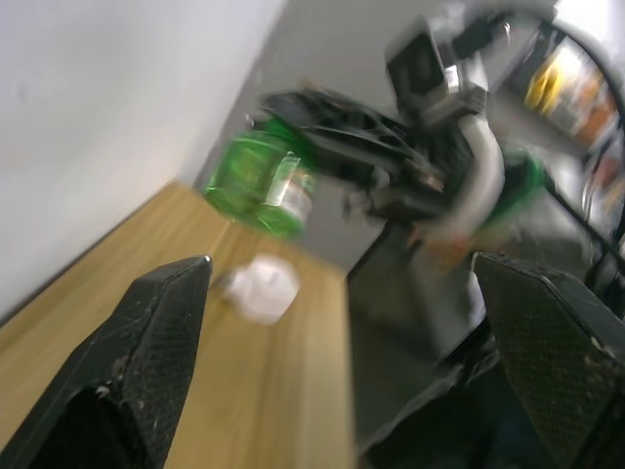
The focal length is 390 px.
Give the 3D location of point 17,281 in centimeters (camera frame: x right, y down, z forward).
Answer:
(-20.8, 3.5, 27.0)

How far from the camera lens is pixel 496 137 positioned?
0.571ft

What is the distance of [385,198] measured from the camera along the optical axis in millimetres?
173

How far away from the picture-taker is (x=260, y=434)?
1.051 feet

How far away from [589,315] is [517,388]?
0.89 inches

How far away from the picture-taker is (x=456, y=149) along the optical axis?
0.176 m

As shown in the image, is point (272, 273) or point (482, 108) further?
point (272, 273)

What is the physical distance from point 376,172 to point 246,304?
0.282m

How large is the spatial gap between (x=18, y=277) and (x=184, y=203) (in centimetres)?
27.0

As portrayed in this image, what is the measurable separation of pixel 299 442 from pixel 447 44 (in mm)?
321

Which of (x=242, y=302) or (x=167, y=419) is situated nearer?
(x=167, y=419)

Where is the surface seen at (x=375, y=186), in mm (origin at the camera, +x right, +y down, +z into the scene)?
(28, -21, 175)

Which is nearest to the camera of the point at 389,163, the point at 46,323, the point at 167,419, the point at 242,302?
the point at 167,419

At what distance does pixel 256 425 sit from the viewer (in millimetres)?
324

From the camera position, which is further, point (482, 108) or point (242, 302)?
point (242, 302)

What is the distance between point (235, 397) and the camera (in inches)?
13.16

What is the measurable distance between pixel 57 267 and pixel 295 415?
0.805 feet

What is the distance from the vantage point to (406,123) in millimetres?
184

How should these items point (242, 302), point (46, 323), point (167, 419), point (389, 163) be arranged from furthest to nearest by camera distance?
point (242, 302) → point (46, 323) → point (389, 163) → point (167, 419)

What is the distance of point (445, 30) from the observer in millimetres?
180

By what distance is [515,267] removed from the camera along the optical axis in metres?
0.086

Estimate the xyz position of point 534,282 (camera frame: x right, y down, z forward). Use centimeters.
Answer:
(4.6, 1.0, 7.9)
